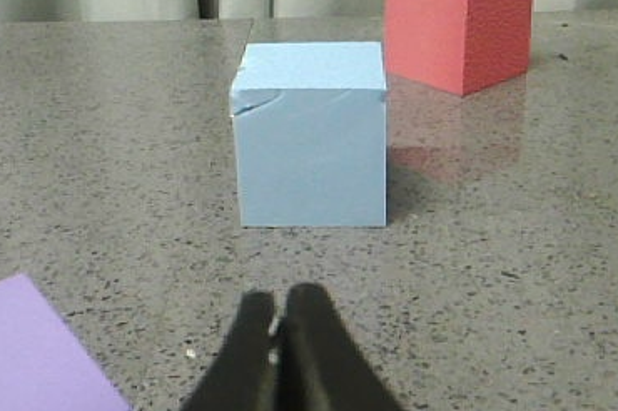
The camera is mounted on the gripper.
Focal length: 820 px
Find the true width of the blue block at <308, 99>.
About 5.9 cm across.
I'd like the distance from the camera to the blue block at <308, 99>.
It's 31.7 cm away.
